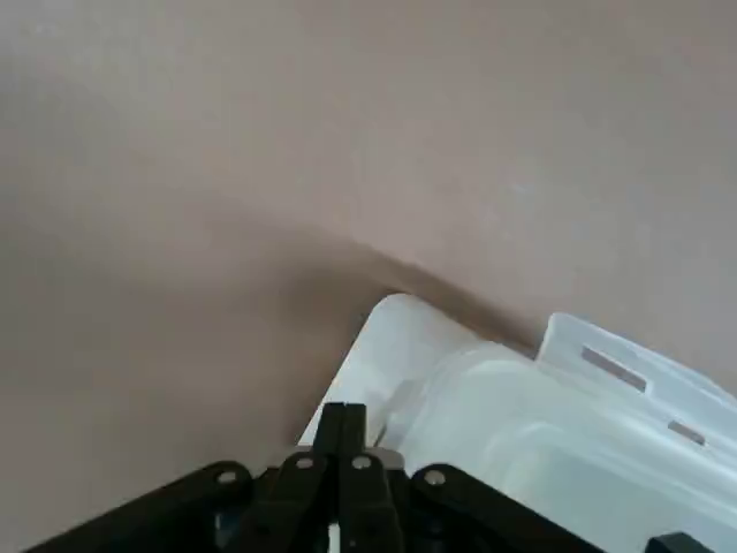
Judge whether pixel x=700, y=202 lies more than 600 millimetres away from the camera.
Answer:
No.
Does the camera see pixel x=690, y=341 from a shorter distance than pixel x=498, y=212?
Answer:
No.
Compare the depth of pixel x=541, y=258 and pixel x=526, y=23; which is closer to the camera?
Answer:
Pixel x=526, y=23.
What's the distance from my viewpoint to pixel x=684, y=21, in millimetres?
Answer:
251 millimetres.
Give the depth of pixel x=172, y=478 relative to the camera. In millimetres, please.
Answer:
255 millimetres.
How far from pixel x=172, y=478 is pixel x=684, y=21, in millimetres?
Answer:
391 millimetres.
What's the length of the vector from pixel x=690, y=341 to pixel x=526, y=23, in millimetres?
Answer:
240 millimetres.
